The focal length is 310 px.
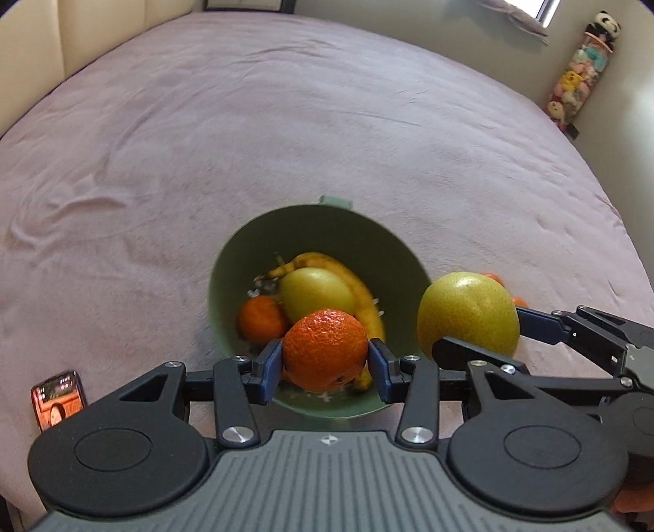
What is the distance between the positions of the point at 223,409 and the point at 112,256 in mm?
316

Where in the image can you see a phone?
[57,399]

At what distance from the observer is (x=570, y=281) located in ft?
1.42

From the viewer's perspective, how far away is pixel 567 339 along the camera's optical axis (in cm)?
14.2

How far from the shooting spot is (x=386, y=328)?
0.31 metres

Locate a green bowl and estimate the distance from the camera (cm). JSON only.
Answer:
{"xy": [229, 262], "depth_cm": 24.8}

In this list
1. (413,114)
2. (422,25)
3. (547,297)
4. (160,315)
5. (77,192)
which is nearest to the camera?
(160,315)

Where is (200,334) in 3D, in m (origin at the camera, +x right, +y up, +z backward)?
(-0.123, -0.058, -0.271)

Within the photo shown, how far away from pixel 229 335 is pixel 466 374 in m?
0.20

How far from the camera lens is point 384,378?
0.11 meters

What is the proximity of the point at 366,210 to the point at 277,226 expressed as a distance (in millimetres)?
164

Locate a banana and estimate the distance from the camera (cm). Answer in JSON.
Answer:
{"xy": [364, 295], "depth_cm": 30.2}

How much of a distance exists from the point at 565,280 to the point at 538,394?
519 mm

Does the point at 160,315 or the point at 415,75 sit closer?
the point at 160,315

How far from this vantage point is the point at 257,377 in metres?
0.10

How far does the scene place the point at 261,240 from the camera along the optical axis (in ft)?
0.91

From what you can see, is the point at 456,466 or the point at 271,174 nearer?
the point at 456,466

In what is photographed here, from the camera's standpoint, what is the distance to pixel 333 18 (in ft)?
5.01

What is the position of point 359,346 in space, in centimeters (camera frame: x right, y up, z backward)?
(1.4, -3.3, -13.7)

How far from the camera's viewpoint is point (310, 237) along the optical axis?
0.31 metres

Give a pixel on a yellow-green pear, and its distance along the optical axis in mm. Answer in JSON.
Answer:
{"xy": [315, 293], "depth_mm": 251}

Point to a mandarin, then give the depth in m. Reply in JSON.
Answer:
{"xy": [260, 319], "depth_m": 0.259}
